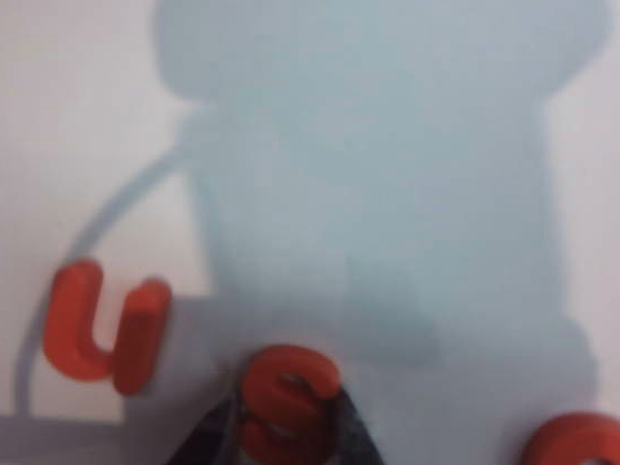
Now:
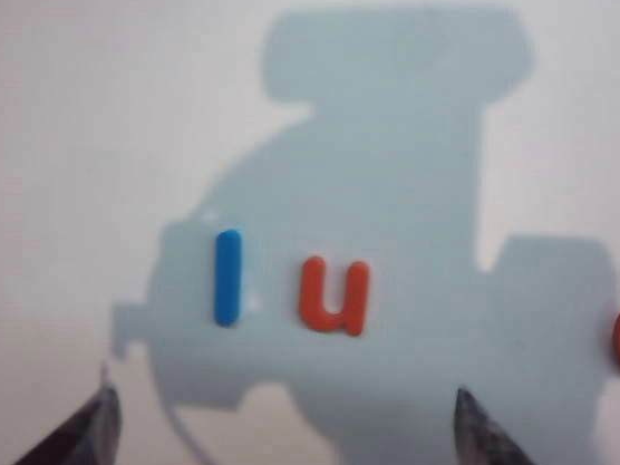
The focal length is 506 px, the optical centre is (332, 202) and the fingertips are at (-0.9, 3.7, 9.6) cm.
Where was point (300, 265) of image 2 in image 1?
[53, 273]
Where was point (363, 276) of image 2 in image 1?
[155, 304]
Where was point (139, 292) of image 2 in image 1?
out of view
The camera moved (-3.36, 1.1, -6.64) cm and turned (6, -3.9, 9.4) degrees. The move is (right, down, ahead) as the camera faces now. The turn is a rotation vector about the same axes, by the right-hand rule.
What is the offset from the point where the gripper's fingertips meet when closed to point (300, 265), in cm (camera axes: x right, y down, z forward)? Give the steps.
Match in image 1: (53, 273)
Lens distortion: small
With the camera's turn undone = (53, 273) rotated by (-6, 3.9, -9.4) degrees = (109, 366)
Disparity in x = 109 - 300 = -191 px
Pixels from centre = 109 - 332 = -223 px
Depth = (focal length * move right - pixels from centre * move ahead) / disparity = (506 * (-3.36) - (-223) * (-6.64)) / (-191) = (-1700.16 - 1480.72) / (-191) = -3180.88 / (-191) = 16.7 cm
Right of the camera = (x - centre x) * depth / focal length = (300 - 332) * 16.7 / 506 = -1.1 cm
Down from the camera = (y - centre y) * depth / focal length = (265 - 202) * 16.7 / 506 = 2.1 cm
From the fingertips = (right, down, depth) - fingertips = (-1.1, 2.1, 16.7) - (-0.9, 3.7, 9.6) = (-0.2, -1.6, 7.1) cm
If I closed now, would that point be between the fingertips? no
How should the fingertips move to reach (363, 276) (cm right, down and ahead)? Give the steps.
Match in image 1: (155, 304)
Lens distortion: small
With the camera's turn undone = (155, 304) rotated by (-6, 3.9, -9.4) degrees = (211, 383)
Disparity in x = 211 - 363 = -152 px
Pixels from centre = 211 - 332 = -121 px
Depth = (focal length * move right - pixels from centre * move ahead) / disparity = (506 * (-3.36) - (-121) * (-6.64)) / (-152) = (-1700.16 - 803.44) / (-152) = -2503.6 / (-152) = 16.5 cm
Right of the camera = (x - centre x) * depth / focal length = (363 - 332) * 16.5 / 506 = 1.0 cm
Down from the camera = (y - centre y) * depth / focal length = (276 - 202) * 16.5 / 506 = 2.4 cm
From the fingertips = (right, down, depth) - fingertips = (1.0, 2.4, 16.5) - (-0.9, 3.7, 9.6) = (1.9, -1.3, 6.9) cm
If I closed now, would that point be between the fingertips? no
